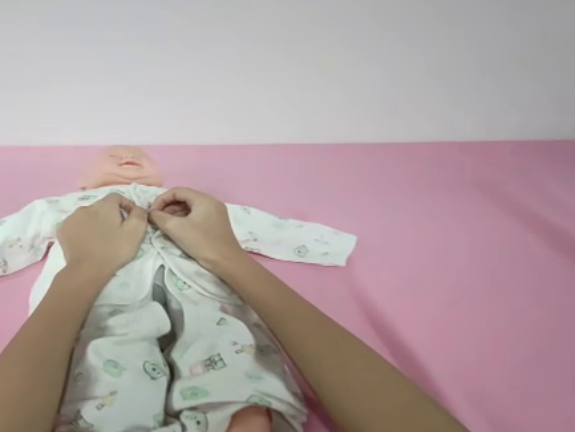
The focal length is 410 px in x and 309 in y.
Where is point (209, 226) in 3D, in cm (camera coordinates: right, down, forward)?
(-6.4, 1.1, 36.7)

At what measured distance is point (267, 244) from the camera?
51.2 cm

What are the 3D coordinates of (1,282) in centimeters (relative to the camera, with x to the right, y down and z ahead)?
(-29.5, 9.3, 37.1)

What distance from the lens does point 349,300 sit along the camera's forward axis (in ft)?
1.56

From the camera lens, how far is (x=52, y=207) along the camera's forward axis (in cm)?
40.8

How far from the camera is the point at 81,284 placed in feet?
0.90

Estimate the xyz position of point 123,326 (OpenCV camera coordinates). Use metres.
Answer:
(-0.111, 0.105, 0.276)

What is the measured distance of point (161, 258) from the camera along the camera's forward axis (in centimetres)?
35.2

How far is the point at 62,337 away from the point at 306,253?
0.33m

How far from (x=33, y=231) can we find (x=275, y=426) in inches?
12.73

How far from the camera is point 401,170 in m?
0.83

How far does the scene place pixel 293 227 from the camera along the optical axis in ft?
1.77

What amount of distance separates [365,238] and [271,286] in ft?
0.88

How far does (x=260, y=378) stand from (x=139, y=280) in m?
0.13

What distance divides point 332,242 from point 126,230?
0.919 ft

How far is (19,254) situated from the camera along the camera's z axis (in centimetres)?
38.3

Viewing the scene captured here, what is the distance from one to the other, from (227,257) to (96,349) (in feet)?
0.47

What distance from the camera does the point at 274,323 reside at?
33.5cm
